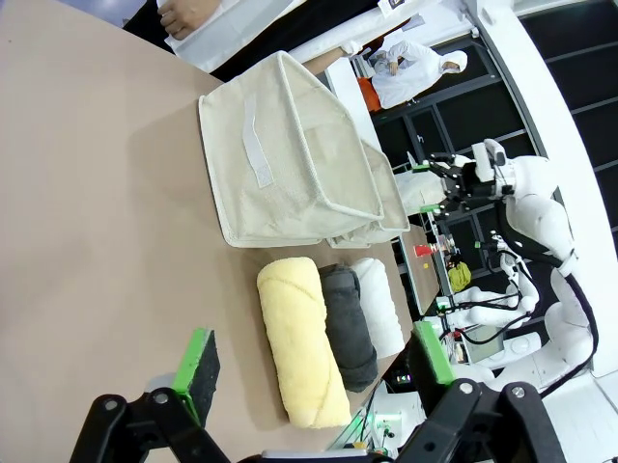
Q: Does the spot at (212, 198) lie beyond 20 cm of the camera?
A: Yes.
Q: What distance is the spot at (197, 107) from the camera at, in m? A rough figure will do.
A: It's roughly 0.44 m from the lens.
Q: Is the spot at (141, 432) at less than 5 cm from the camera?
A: No.
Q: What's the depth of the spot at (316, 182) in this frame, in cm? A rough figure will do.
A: The spot at (316, 182) sits about 36 cm away.
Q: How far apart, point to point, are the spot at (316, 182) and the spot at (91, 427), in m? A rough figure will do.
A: Roughly 0.32 m in a straight line.
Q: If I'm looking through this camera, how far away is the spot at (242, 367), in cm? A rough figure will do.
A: The camera is 37 cm from the spot at (242, 367).
